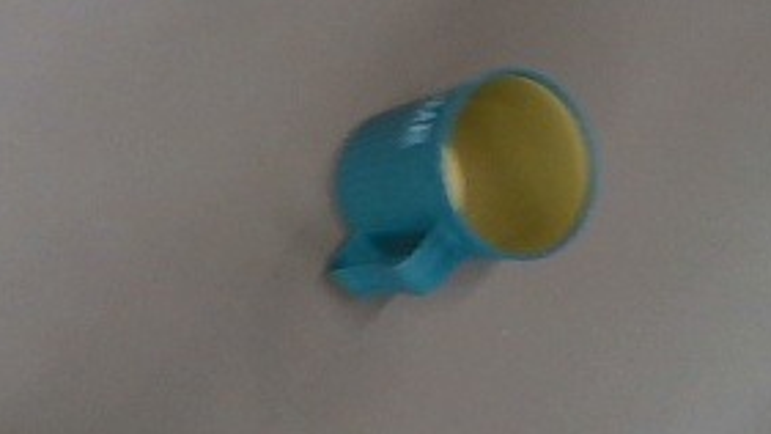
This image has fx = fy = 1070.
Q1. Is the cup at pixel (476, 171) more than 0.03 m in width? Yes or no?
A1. Yes.

